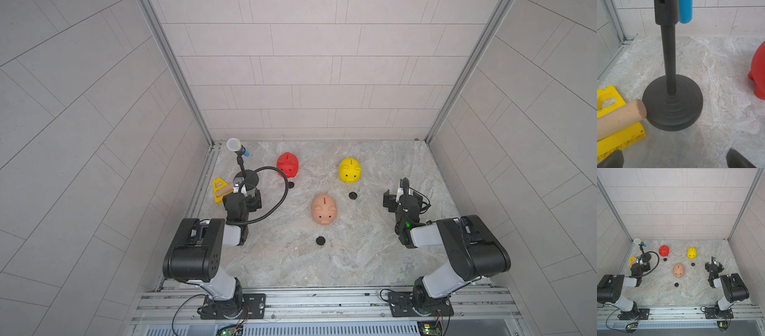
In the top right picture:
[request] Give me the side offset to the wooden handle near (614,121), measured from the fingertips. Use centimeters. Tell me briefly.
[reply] About 8.2 cm to the left.
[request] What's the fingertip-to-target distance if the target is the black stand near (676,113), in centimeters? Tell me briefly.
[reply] Looks like 8.0 cm.
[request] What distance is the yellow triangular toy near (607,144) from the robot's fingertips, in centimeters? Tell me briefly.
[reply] 11.0 cm.
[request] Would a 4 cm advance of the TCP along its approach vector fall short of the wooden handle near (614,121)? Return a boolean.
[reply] True
